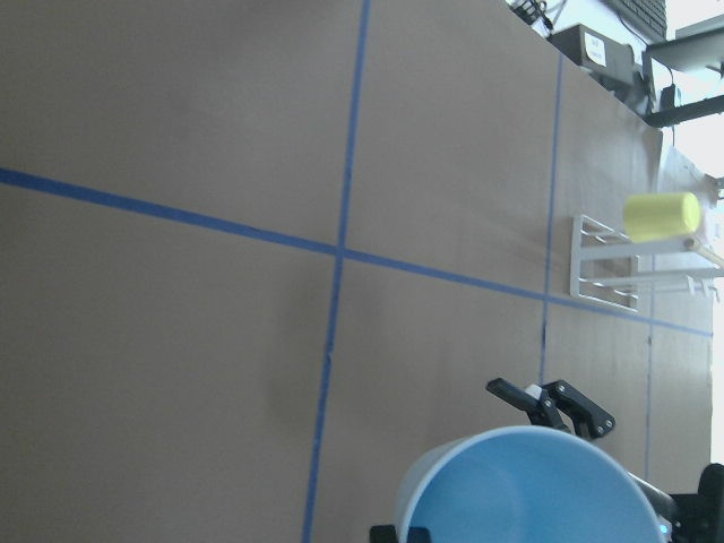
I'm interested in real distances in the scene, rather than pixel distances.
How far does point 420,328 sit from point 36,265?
38.9 centimetres

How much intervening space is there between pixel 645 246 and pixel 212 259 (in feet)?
2.180

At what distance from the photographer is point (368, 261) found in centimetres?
56.3

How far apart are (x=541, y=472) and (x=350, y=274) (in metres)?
0.337

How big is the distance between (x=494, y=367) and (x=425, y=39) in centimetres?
42.6

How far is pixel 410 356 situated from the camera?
59.5 cm

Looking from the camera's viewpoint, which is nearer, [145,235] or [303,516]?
[145,235]

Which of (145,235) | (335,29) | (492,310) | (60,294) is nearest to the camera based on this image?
(60,294)

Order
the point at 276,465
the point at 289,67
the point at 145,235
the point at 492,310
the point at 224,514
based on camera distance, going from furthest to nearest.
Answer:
1. the point at 492,310
2. the point at 289,67
3. the point at 276,465
4. the point at 224,514
5. the point at 145,235

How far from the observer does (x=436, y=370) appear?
62.2cm

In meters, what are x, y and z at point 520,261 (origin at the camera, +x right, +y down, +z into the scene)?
(0.226, -0.018, 0.753)

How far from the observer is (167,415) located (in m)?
0.417

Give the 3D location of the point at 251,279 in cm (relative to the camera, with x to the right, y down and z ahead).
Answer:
(-9.9, 0.5, 47.1)

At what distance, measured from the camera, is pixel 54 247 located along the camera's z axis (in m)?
0.365

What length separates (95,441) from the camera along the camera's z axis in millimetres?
379

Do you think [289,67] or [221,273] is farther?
[289,67]

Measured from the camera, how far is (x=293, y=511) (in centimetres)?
48.6

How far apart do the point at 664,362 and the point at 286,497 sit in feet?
3.095

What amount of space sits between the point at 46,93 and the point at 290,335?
271 millimetres

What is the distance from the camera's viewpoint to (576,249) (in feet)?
2.741

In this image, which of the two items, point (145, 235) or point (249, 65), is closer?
point (145, 235)

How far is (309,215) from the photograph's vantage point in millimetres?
517

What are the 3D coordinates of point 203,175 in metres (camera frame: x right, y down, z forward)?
(-0.135, -0.084, 0.446)
